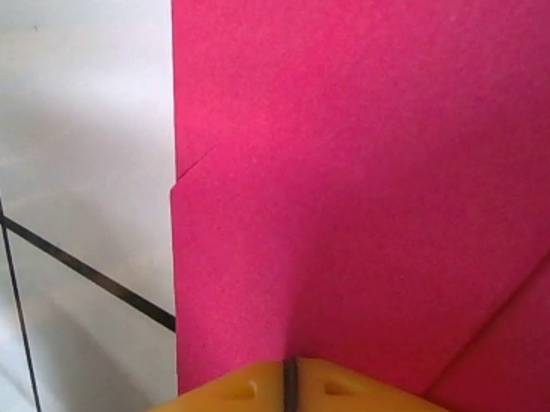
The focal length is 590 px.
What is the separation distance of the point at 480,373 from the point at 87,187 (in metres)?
0.09

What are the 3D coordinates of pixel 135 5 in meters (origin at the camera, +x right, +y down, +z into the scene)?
(-0.024, -0.035, 0.100)

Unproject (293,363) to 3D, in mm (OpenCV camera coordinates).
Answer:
(3, 23, 88)

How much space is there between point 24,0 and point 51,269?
71 millimetres

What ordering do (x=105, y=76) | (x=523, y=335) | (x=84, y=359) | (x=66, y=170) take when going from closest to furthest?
(x=523, y=335), (x=105, y=76), (x=66, y=170), (x=84, y=359)

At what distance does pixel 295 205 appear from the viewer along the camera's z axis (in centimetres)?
8.4

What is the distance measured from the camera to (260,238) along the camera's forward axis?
91 mm

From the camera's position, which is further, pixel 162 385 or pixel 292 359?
pixel 162 385

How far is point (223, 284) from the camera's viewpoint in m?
0.10

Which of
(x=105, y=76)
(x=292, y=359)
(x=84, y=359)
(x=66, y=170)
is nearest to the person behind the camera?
(x=292, y=359)

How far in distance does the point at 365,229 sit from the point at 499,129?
0.074 feet

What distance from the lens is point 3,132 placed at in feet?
0.53

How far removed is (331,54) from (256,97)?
0.050 ft

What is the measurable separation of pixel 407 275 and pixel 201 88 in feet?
0.14

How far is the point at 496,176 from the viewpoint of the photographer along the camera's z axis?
61mm

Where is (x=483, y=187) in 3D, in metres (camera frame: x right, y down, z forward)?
(0.022, -0.002, 0.063)

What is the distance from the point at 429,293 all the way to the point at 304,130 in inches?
1.03

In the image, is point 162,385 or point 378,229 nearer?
point 378,229

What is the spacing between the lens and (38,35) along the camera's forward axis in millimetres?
130

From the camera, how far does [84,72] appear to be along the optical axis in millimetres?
119

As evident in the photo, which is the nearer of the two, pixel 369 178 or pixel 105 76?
pixel 369 178

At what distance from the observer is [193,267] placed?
0.11m

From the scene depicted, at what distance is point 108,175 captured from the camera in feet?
0.41
